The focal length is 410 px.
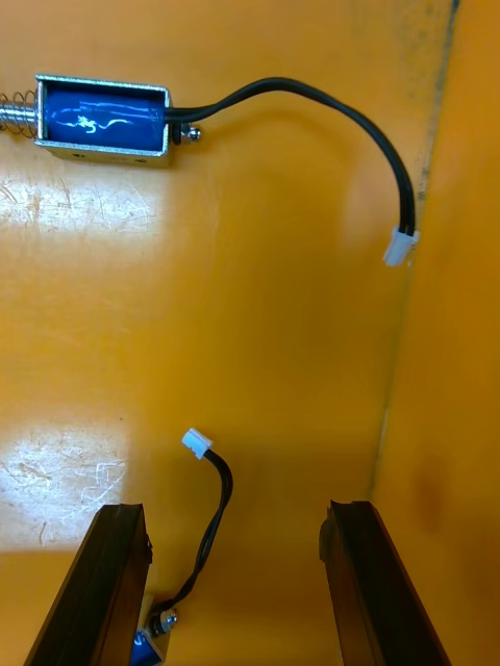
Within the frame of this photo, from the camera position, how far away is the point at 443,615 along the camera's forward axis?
4.06 inches

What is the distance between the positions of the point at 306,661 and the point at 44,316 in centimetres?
16.0

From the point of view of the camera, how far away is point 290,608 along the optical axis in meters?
0.148

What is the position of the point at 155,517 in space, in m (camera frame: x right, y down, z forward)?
(-0.028, 0.064, 0.133)

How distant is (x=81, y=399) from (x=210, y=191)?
0.232 feet

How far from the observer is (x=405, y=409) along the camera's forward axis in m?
0.124

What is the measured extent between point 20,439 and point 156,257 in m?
0.069

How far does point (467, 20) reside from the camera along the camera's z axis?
0.103 m

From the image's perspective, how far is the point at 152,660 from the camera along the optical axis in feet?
0.425

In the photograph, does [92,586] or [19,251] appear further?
[19,251]

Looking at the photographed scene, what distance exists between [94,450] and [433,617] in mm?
105

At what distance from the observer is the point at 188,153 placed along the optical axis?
108 millimetres

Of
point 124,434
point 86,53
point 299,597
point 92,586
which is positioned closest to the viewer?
point 92,586

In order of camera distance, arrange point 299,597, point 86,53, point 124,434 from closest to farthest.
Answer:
point 86,53
point 124,434
point 299,597

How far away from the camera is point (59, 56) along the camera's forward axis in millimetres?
100

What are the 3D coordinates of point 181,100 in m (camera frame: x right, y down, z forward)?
(-0.015, -0.057, 0.105)

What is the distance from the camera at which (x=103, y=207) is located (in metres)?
0.109

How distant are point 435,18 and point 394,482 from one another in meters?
0.133

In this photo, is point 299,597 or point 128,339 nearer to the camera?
point 128,339

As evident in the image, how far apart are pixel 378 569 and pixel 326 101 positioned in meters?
0.097

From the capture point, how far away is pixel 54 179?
10.6 cm

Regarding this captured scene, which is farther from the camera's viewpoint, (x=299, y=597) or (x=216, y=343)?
(x=299, y=597)

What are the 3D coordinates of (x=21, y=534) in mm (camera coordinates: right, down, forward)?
(-70, 68, 130)
